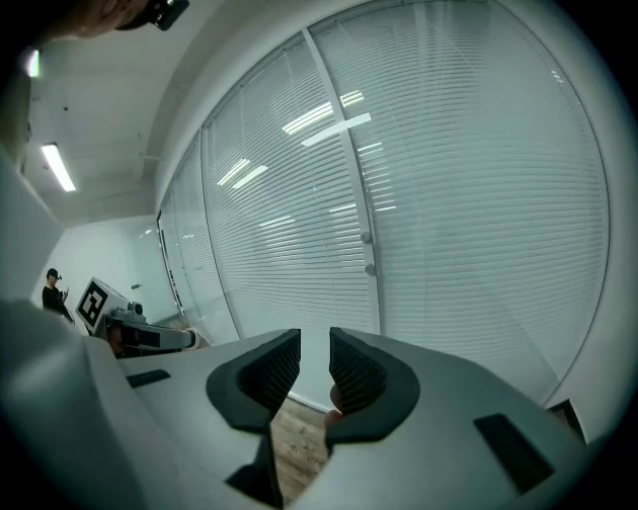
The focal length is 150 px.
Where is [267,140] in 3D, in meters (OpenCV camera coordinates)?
(-0.237, -0.535, 0.591)

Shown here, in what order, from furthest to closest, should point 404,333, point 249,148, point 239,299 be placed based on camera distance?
point 239,299 → point 249,148 → point 404,333

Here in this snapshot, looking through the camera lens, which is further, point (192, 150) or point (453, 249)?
point (192, 150)

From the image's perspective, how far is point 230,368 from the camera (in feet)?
0.16

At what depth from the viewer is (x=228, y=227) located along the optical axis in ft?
2.81

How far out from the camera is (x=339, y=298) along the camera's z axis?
0.57 meters

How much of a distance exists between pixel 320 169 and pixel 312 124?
195 millimetres

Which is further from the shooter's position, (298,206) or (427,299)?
(298,206)

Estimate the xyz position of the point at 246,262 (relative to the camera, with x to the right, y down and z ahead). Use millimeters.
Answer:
(-413, 44, 822)

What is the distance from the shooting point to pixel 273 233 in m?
0.67

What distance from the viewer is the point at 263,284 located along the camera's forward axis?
782 mm

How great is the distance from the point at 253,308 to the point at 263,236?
0.48 m

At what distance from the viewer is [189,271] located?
1440 millimetres

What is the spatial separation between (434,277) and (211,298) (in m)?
1.63

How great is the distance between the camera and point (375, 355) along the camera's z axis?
6.9cm

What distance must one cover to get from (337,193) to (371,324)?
488 millimetres

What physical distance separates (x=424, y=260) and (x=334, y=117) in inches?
22.53

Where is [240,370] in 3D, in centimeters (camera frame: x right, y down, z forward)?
(-3.2, 4.8, 5.0)

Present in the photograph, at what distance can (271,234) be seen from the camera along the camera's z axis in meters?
0.68

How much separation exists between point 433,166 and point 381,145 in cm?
17.1

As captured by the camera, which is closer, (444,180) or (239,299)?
(444,180)

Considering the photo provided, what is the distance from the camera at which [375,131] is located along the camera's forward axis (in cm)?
39.3

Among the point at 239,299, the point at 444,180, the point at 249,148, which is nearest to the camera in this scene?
the point at 444,180
